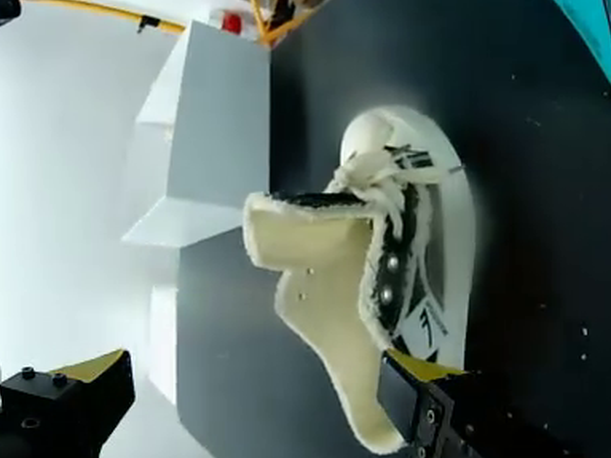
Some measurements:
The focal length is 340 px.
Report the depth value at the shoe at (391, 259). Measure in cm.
17.9 centimetres.
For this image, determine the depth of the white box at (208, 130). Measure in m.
0.405 metres.
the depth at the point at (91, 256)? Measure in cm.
123.1 centimetres.
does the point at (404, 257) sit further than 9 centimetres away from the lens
Yes.
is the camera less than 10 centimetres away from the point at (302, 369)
No.
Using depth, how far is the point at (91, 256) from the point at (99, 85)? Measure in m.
0.820 metres.
